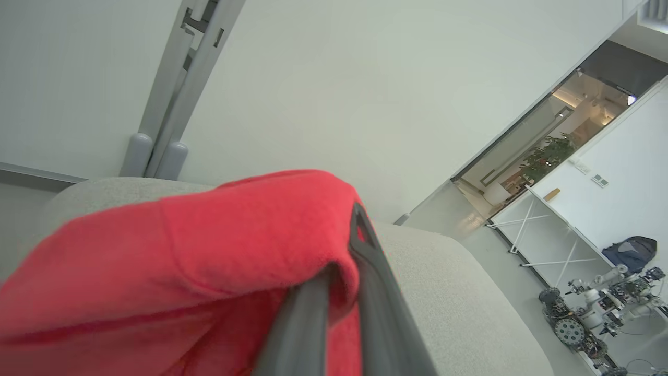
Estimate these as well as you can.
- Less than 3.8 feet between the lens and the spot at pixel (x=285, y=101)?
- yes
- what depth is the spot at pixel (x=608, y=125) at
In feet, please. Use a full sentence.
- In this image, the depth of the spot at pixel (x=608, y=125) is roughly 9.1 feet.
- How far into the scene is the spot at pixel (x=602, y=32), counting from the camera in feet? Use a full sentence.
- The camera sees the spot at pixel (x=602, y=32) at a depth of 2.6 feet.
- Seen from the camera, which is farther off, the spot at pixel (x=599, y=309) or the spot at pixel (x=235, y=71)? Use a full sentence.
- Looking at the spot at pixel (x=599, y=309) and the spot at pixel (x=235, y=71), the one further back is the spot at pixel (x=599, y=309).
